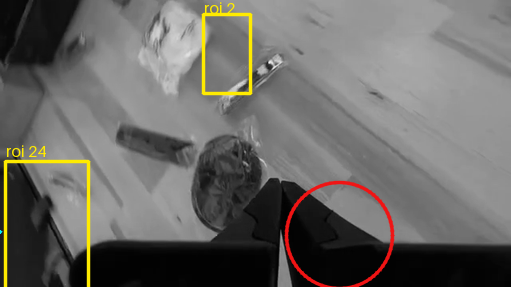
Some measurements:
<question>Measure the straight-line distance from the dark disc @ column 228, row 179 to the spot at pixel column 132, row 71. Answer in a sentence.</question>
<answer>The spot at pixel column 132, row 71 lies at a distance from the dark disc @ column 228, row 179 of about 192 millimetres.</answer>
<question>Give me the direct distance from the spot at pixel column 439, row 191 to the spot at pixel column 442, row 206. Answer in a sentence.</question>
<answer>As the crow flies, the spot at pixel column 439, row 191 to the spot at pixel column 442, row 206 is 11 millimetres.</answer>
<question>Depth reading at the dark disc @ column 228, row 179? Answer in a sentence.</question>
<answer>Measured from the camera, the dark disc @ column 228, row 179 is 256 millimetres away.</answer>
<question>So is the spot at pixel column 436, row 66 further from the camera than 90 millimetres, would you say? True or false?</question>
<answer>True.</answer>
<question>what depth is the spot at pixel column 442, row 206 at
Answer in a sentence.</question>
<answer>Seen from the camera, the spot at pixel column 442, row 206 lies at a depth of 180 millimetres.</answer>
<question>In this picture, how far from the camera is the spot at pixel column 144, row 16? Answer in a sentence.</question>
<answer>Relative to the camera, the spot at pixel column 144, row 16 sits at a depth of 316 millimetres.</answer>
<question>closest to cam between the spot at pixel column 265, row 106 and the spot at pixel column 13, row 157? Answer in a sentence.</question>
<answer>Between the spot at pixel column 265, row 106 and the spot at pixel column 13, row 157, the one more in the foreground is the spot at pixel column 265, row 106.</answer>
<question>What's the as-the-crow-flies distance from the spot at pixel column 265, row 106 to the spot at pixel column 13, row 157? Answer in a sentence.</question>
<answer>Between the spot at pixel column 265, row 106 and the spot at pixel column 13, row 157, the distance is 500 millimetres.</answer>
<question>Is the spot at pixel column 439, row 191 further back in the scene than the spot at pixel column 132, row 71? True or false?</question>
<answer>False.</answer>
